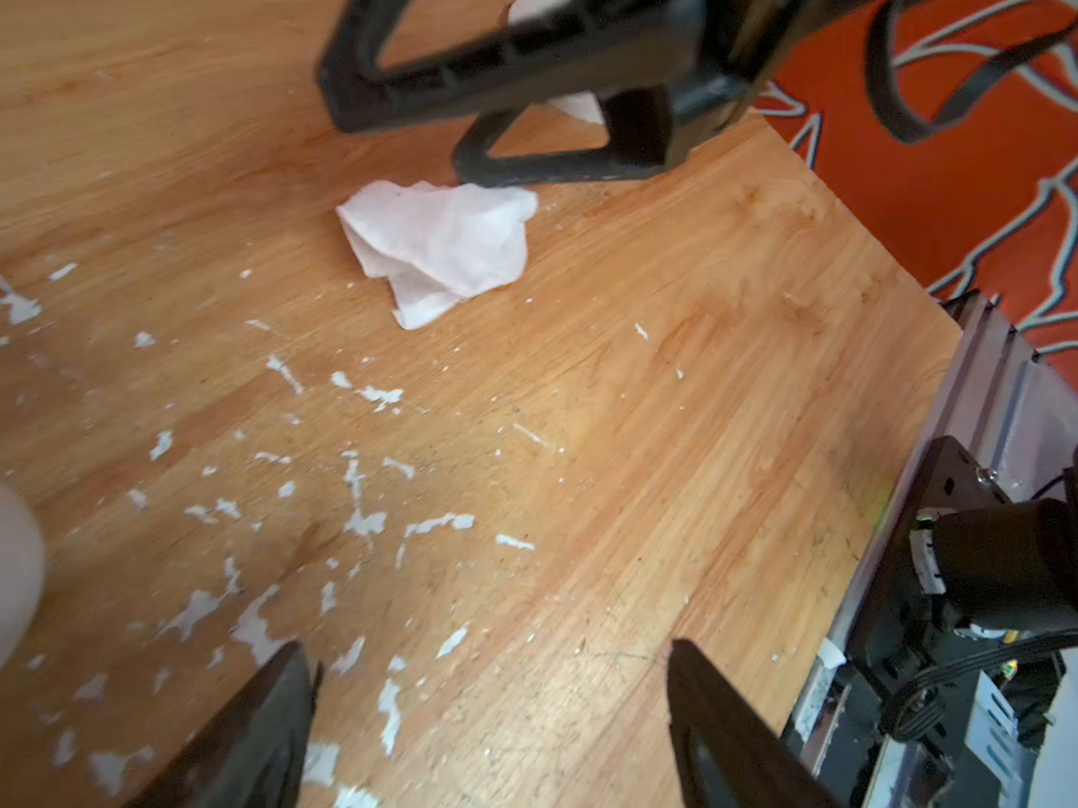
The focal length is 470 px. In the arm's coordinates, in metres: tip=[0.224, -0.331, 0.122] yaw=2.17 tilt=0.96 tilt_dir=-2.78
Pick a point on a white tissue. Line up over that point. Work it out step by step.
White tissue: at (435, 238)
Spot straight below the gripper: (408, 653)
Error right in the image ≈ -0.008 m (measured parallel to the ground, though from here the point appears right of the landing spot)
Error up in the image ≈ 0.151 m
Image right, in the arm's axes = (cos(yaw), sin(yaw)) = (cos(2.17), sin(2.17)) = (-0.564, 0.826)
Image up, in the arm's axes = (-sin(yaw), cos(yaw)) = (-0.826, -0.564)
Move = error right · image right + error up · image up = -0.008 · (-0.564, 0.826) + 0.151 · (-0.826, -0.564) = (-0.120, -0.092) m
Target = tip + move = (0.224, -0.331) + (-0.120, -0.092) = (0.104, -0.423) m
Length of the move = √((-0.120)² + (-0.092)²) = 0.151 m
Lined up to begin with (within 0.02 m)? 0.151 ≥ 0.02, so no
